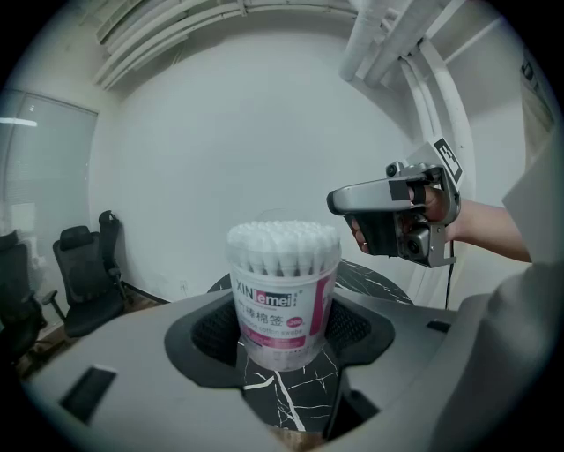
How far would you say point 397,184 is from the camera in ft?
0.319

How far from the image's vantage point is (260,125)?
77.0 cm

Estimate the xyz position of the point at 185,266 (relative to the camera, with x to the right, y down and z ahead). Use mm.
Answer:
(-838, 367, 979)

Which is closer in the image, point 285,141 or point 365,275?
point 365,275

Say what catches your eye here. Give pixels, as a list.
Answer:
- cotton swab container (282, 265)

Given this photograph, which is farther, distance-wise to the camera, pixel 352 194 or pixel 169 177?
pixel 169 177

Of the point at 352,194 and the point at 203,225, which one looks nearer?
the point at 352,194

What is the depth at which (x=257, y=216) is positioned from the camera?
0.869 metres

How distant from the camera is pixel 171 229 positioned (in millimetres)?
935

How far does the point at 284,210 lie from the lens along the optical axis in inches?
33.55

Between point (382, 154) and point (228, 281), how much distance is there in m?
1.262

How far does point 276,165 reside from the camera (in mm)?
809

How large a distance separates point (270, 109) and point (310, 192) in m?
0.642

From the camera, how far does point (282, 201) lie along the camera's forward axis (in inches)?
33.22

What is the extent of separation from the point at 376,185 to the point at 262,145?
86.6 cm

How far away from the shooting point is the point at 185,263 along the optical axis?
97.4 cm

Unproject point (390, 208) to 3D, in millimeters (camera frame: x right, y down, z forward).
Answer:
(98, -14, 100)

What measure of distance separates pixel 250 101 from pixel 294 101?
31.2 cm
